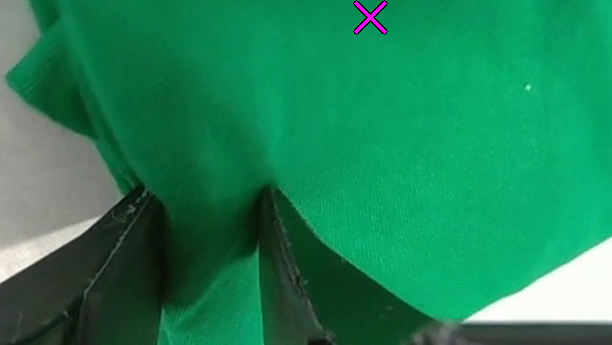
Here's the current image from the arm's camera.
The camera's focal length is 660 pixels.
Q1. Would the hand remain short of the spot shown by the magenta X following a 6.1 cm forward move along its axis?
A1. No

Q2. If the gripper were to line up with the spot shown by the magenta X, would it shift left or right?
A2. right

